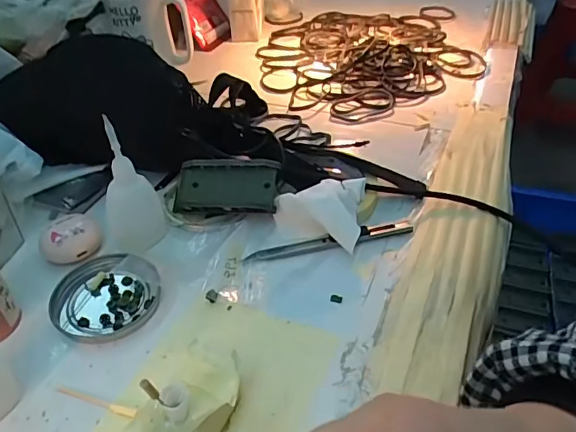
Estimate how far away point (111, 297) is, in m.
0.364
